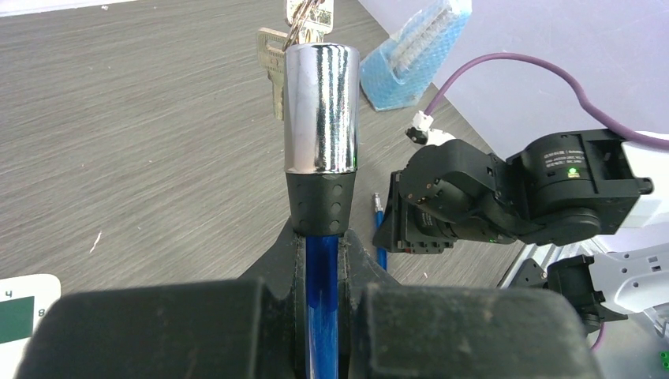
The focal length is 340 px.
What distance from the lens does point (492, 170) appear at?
0.950 ft

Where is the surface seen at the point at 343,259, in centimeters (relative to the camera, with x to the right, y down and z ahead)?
(0.3, 2.1, 10.4)

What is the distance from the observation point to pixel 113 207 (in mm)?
382

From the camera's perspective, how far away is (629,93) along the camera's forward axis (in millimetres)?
555

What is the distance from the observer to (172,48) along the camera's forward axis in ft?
1.687

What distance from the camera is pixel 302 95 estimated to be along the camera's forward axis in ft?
0.339

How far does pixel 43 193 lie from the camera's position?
361mm

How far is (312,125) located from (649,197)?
0.263 m

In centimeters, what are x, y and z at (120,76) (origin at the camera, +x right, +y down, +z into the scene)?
(-29.1, -15.5, 45.9)

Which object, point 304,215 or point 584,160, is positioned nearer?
point 304,215

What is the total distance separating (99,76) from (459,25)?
516mm

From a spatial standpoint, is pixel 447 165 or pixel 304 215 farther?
pixel 447 165

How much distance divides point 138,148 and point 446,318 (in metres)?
0.472

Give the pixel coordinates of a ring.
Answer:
(299, 23)

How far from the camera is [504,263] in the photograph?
583 mm

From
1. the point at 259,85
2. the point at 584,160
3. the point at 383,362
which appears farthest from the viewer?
the point at 259,85

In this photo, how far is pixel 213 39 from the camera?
555 mm

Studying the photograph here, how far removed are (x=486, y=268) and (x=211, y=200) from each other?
1.450 feet

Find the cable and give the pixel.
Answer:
[323, 292]
